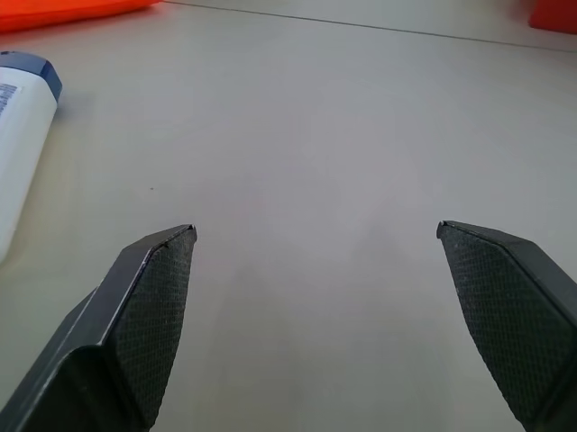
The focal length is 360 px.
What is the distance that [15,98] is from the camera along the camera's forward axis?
0.512 ft

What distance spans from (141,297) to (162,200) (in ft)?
0.300

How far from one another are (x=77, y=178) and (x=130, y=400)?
0.428 feet

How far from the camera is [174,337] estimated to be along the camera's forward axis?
0.261 feet

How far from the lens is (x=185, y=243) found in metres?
0.094

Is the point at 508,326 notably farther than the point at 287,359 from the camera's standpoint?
No

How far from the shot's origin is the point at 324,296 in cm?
11.6

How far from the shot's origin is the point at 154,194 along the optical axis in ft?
0.502

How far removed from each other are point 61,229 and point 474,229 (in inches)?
5.63

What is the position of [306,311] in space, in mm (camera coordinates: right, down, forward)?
(7, 30, 112)

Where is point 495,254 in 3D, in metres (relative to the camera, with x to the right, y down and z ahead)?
(0.044, 0.008, 0.075)

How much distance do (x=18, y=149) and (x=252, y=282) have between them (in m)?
0.113

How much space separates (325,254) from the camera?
128mm

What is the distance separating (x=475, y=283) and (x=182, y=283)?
2.76 inches

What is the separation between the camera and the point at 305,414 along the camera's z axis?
91 millimetres

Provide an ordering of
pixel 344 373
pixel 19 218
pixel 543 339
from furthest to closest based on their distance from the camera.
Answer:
pixel 19 218, pixel 344 373, pixel 543 339

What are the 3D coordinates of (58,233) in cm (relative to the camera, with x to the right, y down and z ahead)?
(-8.8, 0.7, 13.7)

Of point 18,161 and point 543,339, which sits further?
point 18,161

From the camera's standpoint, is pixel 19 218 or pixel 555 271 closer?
pixel 555 271

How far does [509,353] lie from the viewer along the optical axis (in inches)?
2.74

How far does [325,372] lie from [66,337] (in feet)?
0.220

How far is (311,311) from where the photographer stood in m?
0.112

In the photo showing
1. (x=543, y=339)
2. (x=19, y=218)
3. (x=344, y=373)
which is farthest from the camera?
(x=19, y=218)
